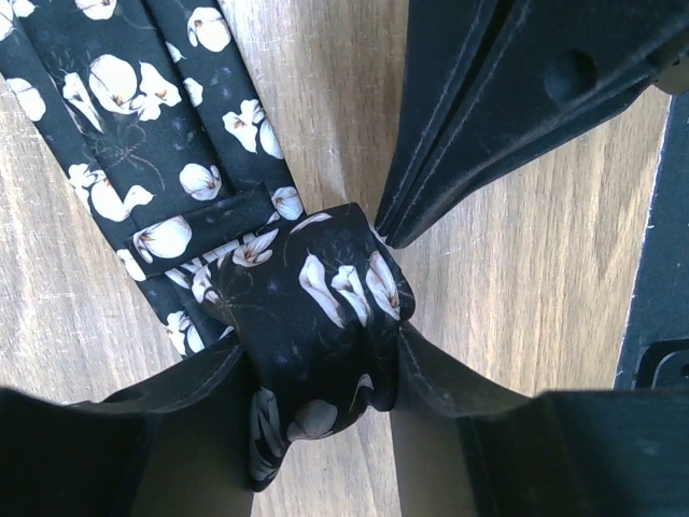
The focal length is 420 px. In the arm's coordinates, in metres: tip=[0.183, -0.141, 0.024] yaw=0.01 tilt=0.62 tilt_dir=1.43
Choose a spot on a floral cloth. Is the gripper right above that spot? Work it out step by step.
Floral cloth: pixel (135, 88)
Where the gripper would land: (329, 316)
Gap right in the picture ≈ -0.056 m
Gap up in the picture ≈ 0.076 m
Picture right, in the arm's axes = (cos(yaw), sin(yaw)) = (cos(0.01), sin(0.01)) = (1.000, 0.010)
Picture up, in the arm's axes = (-sin(yaw), cos(yaw)) = (-0.010, 1.000)
Move = gap right × picture right + gap up × picture up = -0.056 × (1.000, 0.010) + 0.076 × (-0.010, 1.000) = (-0.057, 0.075) m
Target = tip + move = (0.183, -0.141) + (-0.057, 0.075) = (0.126, -0.066) m
Distance to move = √((-0.057)² + 0.075²) = 0.094 m
Lined up (within 0.02 m)? 0.094 ≥ 0.02, so no
